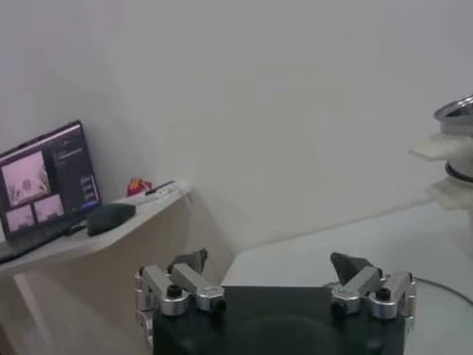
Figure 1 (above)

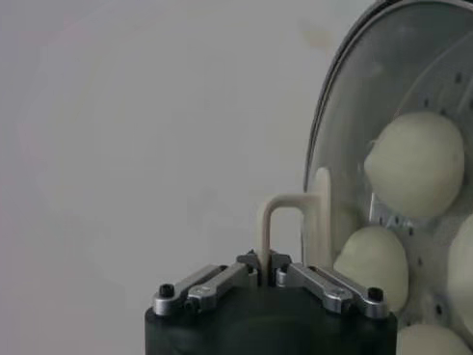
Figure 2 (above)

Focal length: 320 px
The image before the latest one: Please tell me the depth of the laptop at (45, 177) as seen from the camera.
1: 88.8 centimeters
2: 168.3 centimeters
1
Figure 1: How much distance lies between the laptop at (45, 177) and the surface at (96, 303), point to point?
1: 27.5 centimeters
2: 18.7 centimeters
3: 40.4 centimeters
3
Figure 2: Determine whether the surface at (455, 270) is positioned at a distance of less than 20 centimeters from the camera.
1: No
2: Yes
2
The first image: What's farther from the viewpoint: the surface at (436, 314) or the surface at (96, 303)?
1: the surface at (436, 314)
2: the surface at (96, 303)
2
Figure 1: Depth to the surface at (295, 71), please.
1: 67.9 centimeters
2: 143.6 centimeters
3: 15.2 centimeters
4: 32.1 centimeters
1
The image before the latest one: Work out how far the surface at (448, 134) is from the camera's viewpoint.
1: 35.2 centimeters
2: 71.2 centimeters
1
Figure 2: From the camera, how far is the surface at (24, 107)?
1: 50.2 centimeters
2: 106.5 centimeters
1
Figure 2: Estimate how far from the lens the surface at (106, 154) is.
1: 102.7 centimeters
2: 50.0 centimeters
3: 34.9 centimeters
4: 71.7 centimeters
2
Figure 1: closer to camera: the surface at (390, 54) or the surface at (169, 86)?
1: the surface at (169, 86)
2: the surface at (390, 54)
2
